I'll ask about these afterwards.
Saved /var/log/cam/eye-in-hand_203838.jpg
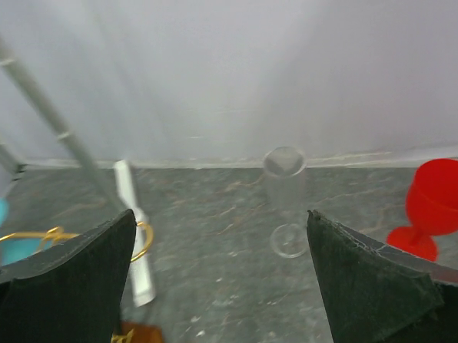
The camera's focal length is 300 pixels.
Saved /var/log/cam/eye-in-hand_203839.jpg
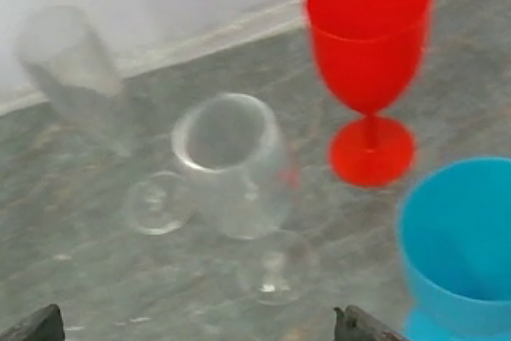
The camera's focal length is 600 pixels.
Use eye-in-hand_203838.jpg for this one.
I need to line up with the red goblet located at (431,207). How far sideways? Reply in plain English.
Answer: Relative to the jaws, the side-to-side position of the red goblet located at (431,207) is 25.4cm to the right.
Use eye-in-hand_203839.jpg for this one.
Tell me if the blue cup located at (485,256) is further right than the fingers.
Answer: Yes.
